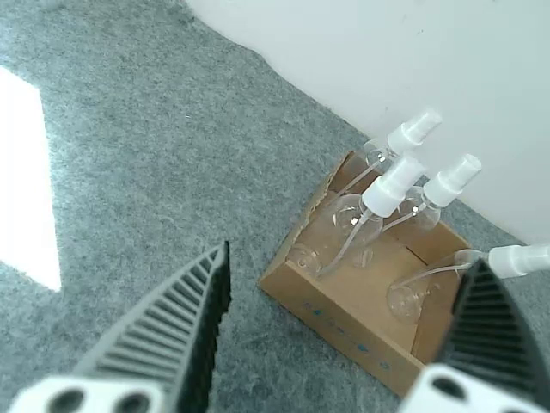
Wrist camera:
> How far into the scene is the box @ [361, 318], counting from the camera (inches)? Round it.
12in.
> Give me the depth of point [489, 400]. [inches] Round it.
3in.
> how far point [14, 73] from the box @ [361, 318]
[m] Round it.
0.35m.
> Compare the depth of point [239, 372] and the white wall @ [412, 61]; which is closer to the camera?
Point [239, 372].
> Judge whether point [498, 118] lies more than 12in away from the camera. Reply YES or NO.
YES.
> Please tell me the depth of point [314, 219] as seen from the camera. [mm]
392mm.
